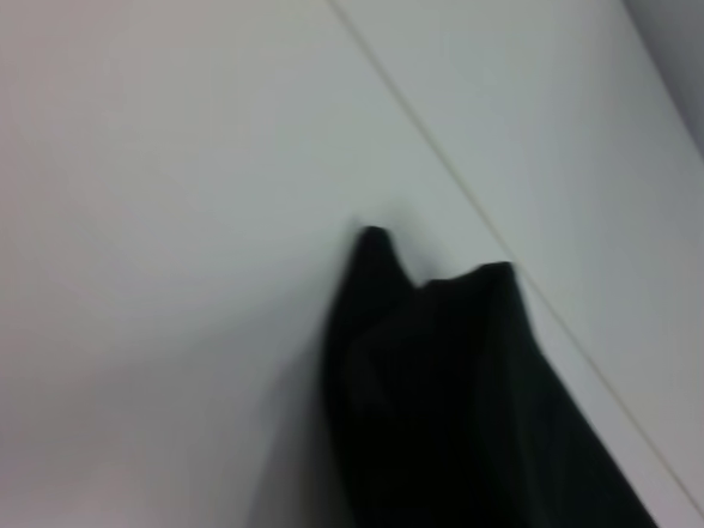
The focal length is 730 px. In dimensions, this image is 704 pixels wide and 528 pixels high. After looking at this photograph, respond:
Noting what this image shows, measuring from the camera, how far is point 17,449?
0.172 m

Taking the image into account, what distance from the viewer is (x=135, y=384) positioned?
0.202 metres

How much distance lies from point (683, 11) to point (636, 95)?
17.4 centimetres

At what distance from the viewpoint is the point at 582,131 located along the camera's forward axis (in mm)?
589

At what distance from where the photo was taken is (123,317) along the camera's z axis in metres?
0.205

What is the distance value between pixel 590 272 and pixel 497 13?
19.3 cm

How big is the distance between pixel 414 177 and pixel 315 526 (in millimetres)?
181

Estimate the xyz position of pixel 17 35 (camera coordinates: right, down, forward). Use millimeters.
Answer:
(-93, -64, 204)

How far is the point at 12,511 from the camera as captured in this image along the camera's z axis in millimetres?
167

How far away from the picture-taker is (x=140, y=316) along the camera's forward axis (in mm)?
209

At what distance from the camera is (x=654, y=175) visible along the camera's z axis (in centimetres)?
72.6

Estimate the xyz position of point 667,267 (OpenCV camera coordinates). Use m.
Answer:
(0.284, 0.003, 0.667)

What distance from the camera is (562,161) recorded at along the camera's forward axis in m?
0.534

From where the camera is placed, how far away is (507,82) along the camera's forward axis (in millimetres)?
493

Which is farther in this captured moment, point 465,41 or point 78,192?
point 465,41

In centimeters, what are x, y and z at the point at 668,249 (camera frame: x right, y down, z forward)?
(29.4, -1.3, 68.8)

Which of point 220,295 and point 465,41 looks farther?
point 465,41

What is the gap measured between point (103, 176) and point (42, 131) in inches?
0.81

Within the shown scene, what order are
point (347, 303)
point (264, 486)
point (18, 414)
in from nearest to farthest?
point (18, 414)
point (264, 486)
point (347, 303)

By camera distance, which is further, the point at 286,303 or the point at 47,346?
the point at 286,303

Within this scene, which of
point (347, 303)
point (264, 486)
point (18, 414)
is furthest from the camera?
point (347, 303)

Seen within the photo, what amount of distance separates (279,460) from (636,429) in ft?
1.118

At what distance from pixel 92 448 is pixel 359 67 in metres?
0.225
